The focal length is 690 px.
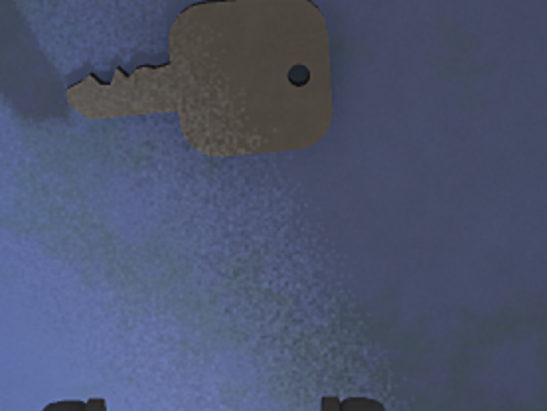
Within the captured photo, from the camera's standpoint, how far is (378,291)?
5.67 inches

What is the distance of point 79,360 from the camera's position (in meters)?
0.150

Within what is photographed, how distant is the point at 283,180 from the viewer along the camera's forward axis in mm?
133

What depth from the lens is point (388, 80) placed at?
0.410ft

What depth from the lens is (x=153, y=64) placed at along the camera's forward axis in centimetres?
12.3

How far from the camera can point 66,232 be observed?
137 millimetres

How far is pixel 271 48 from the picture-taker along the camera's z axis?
0.119m

